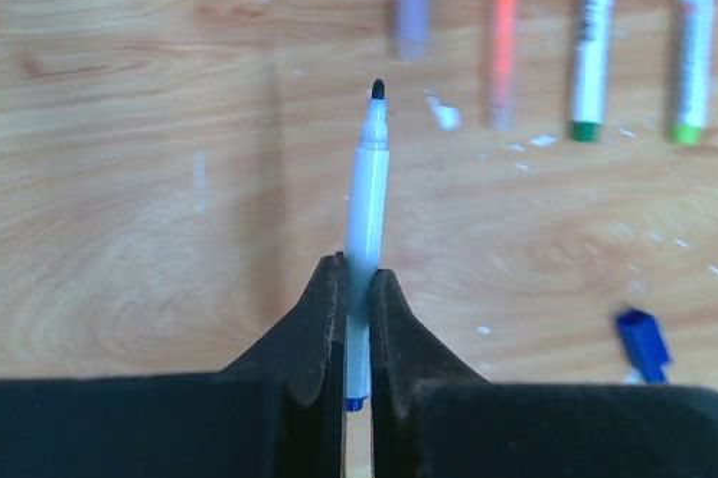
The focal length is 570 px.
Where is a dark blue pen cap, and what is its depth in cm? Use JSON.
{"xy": [637, 328], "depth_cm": 22.5}
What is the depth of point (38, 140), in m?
0.187
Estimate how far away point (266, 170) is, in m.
0.203
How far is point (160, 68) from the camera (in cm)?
19.3
